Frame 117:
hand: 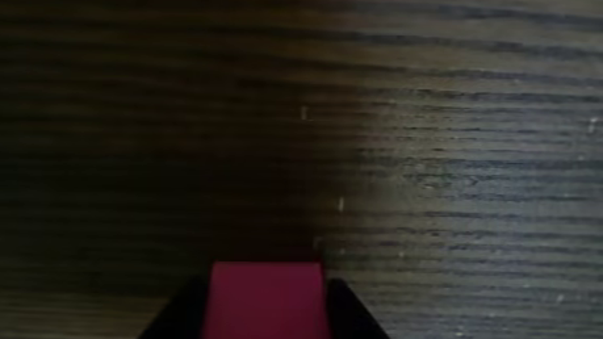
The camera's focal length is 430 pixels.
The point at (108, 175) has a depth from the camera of 3.6 in.
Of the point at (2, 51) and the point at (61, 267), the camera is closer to the point at (2, 51).
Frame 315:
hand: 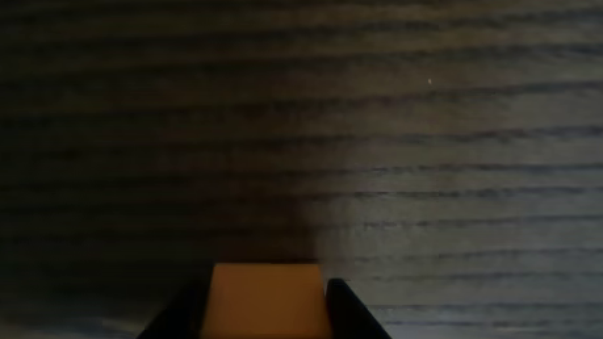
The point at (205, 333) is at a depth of 3.1 in.
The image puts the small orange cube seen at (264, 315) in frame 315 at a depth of 3.4 in.
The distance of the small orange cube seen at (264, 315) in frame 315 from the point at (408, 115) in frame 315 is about 2.2 in.
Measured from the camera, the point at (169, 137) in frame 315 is 3.7 in away.
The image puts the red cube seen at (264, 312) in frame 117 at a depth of 3.5 in.
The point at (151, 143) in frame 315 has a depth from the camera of 3.7 in.
